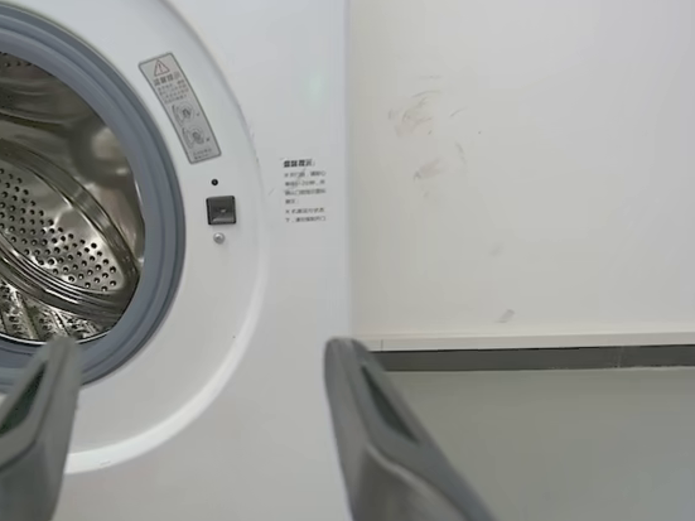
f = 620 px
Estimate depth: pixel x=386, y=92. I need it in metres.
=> approximately 1.043 metres
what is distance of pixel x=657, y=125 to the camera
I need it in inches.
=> approximately 42.8 inches
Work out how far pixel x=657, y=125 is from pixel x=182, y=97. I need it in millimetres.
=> approximately 860 millimetres
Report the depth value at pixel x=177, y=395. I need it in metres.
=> approximately 0.535 metres
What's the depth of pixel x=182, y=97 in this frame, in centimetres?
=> approximately 45.4 centimetres
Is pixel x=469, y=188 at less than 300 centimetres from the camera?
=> yes
